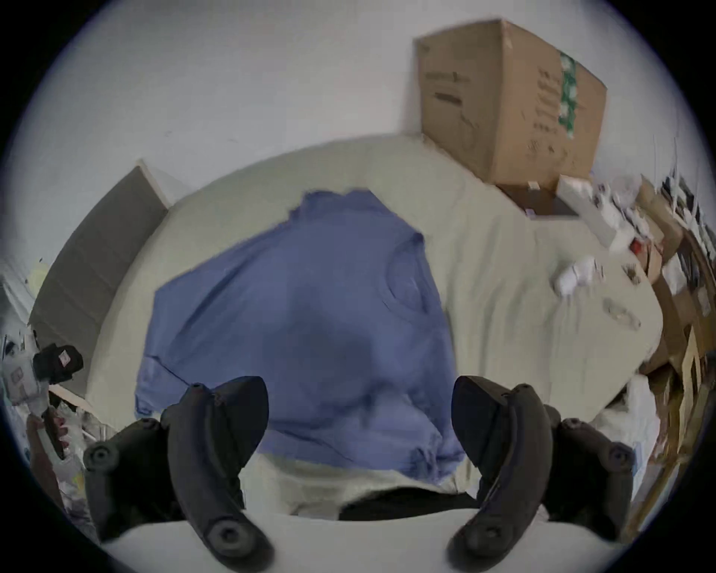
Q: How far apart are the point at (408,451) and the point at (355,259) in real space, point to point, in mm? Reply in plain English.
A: The distance from the point at (408,451) to the point at (355,259) is 299 millimeters.
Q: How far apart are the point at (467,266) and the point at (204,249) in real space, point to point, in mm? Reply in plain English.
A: The distance from the point at (467,266) to the point at (204,249) is 641 millimeters.
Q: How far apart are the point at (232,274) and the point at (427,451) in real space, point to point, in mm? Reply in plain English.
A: The distance from the point at (232,274) to the point at (427,451) is 454 millimeters.
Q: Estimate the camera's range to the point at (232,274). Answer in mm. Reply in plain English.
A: The range from the camera to the point at (232,274) is 397 millimeters.
